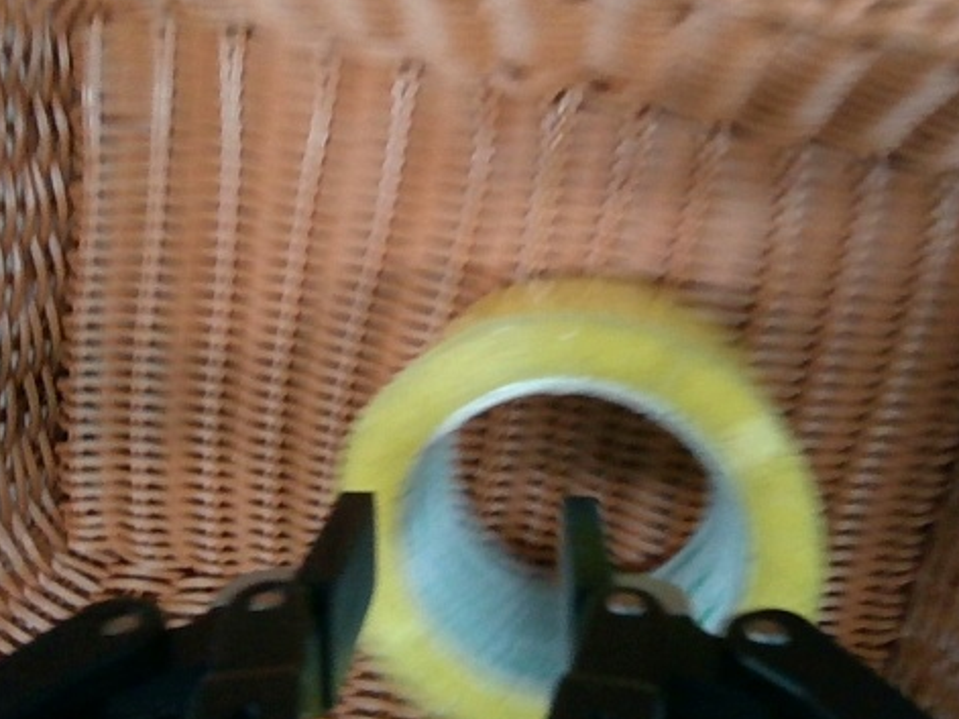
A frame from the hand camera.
Query: Which way is the brown basket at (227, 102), left or right of the gripper jaws?
Options: right | left
Result: left
Query: Fingertips: closer than 0.03 m to the tape?
Options: Yes | No
Result: No
Query: If I want the jaws centered on the brown basket vertically in the wrist view, how far up or down do I go?
Options: down by 0.104 m | up by 0.104 m
Result: up by 0.104 m
